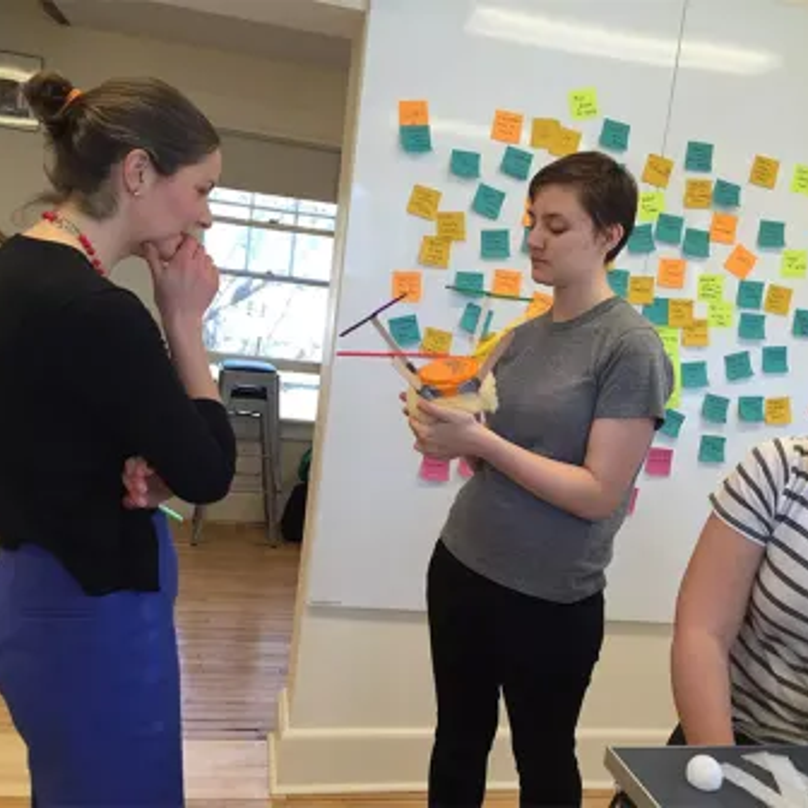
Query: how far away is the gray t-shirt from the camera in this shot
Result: 1.75 m.
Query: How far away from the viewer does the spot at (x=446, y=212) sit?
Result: 2.65 m.
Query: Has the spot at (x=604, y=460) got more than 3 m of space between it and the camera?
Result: No.
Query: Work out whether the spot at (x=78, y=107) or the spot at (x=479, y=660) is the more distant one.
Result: The spot at (x=479, y=660).
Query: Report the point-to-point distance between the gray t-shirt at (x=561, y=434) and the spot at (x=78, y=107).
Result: 0.92 m.
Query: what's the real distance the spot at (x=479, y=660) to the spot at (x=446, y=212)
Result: 1.28 m.
